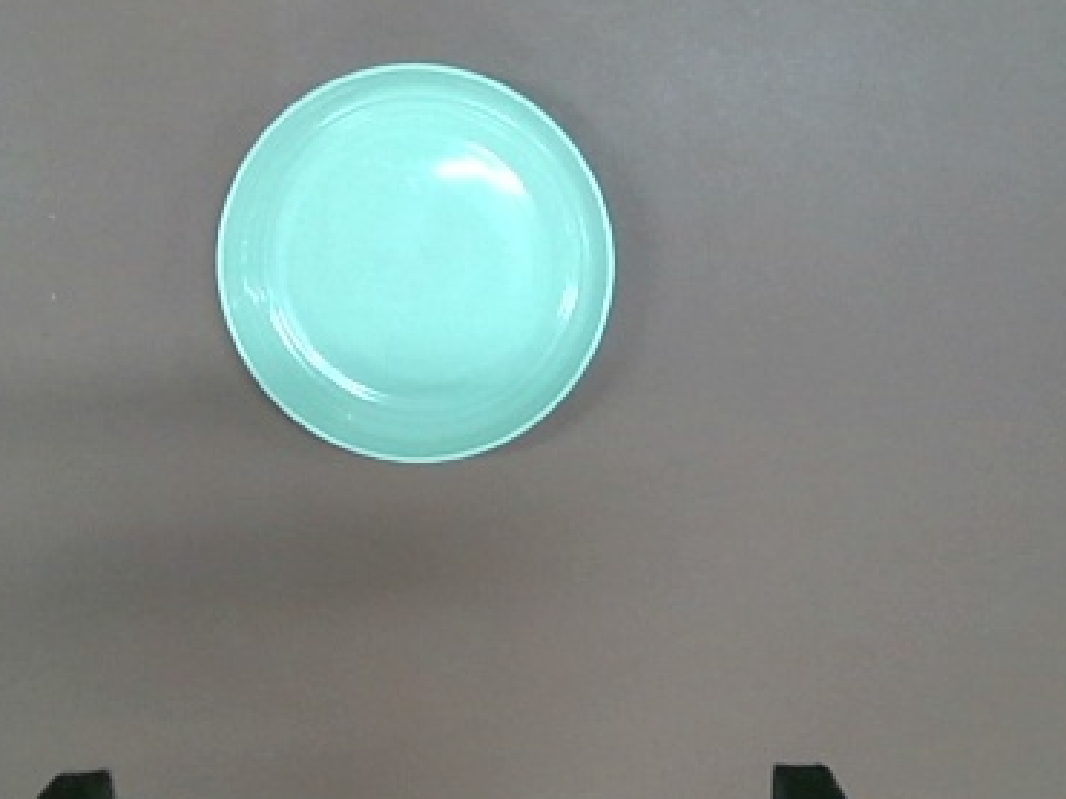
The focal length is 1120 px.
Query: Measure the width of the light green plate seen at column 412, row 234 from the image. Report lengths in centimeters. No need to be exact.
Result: 20 cm
